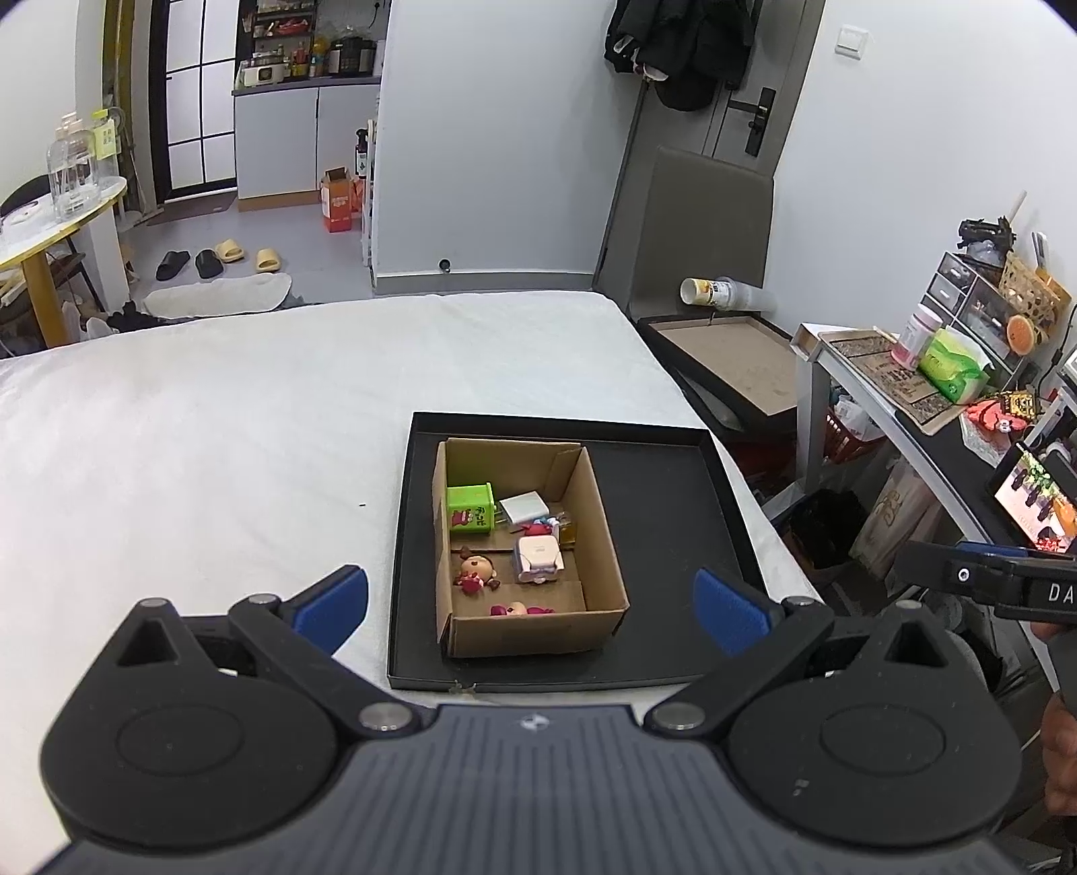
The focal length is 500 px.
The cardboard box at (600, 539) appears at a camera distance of 47.1 cm.
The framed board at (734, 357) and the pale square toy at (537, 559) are 71.6 cm apart.
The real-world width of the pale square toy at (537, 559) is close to 4.7 cm.
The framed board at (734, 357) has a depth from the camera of 97.6 cm.
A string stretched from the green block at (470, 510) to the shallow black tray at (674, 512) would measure 26.7 cm.
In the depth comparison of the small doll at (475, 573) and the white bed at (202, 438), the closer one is the small doll.
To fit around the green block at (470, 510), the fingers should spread 5.0 cm.
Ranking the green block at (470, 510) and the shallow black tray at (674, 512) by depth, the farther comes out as the shallow black tray.
